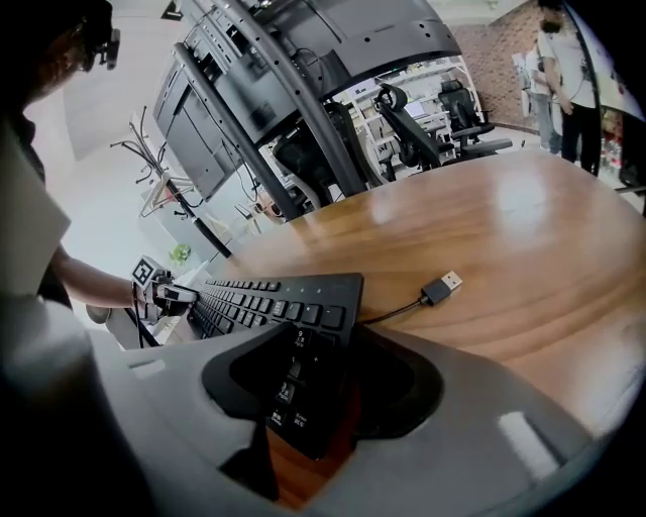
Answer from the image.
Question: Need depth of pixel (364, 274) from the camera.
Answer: Approximately 163 mm

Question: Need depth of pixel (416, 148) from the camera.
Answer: Approximately 696 mm

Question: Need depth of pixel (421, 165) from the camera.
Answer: Approximately 761 mm

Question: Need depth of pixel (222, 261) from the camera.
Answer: Approximately 1296 mm

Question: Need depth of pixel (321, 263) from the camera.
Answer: Approximately 219 mm

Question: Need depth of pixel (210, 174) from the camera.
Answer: Approximately 519 mm

